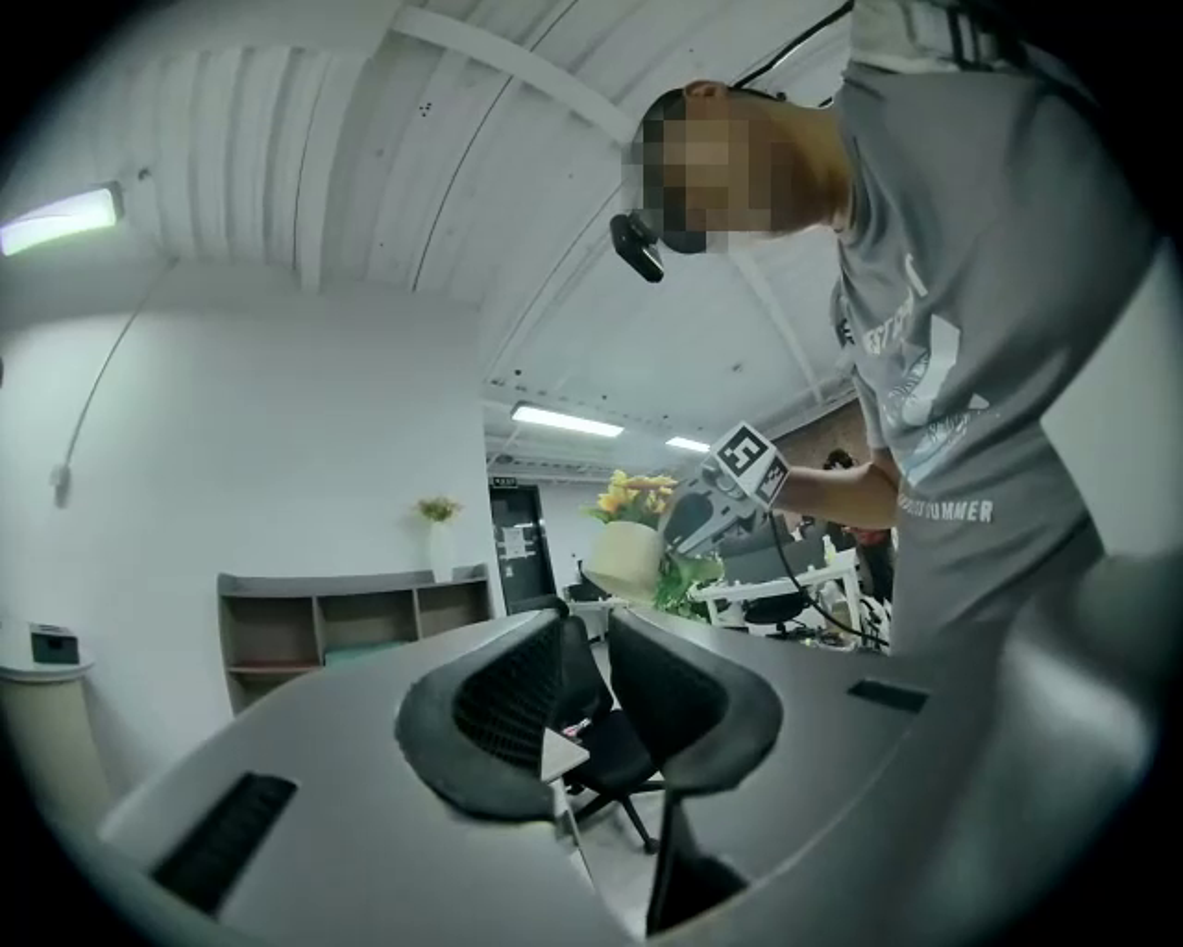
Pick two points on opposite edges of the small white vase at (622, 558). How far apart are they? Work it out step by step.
Real span ≈ 8.5 cm
Opposite edges: (592, 551), (658, 568)
Apparent span = √((658 - 592)² + (568 - 551)²) = 68 px
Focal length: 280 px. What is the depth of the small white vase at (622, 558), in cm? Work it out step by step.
Distance from the camera = focal length × real span / apparent span = 280 × 8.5 / 68 = 35.0 cm
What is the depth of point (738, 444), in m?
0.334
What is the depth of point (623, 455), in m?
3.324
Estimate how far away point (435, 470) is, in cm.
93.0
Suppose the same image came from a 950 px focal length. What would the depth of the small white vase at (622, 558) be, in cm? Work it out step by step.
Distance from the camera = focal length × real span / apparent span = 950 × 8.5 / 68 = 118.8 cm
